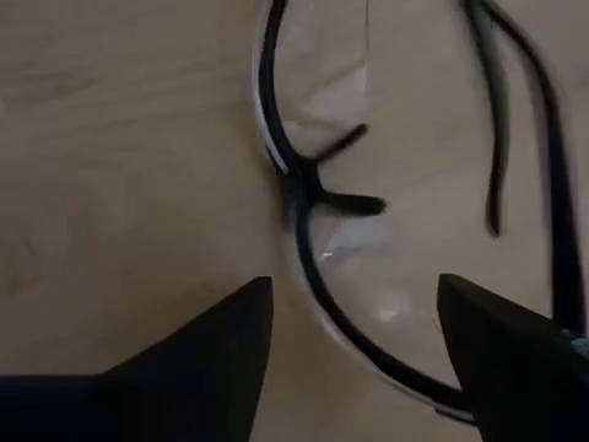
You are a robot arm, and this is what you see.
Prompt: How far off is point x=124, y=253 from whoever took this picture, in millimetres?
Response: around 120 millimetres

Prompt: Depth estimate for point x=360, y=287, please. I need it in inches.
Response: around 5.5 inches

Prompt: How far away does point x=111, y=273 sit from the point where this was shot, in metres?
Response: around 0.118 metres

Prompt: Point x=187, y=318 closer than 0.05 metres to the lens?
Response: nope

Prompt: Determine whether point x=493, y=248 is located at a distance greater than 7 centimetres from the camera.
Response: yep

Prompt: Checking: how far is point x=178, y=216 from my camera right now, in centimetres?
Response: around 12.6 centimetres

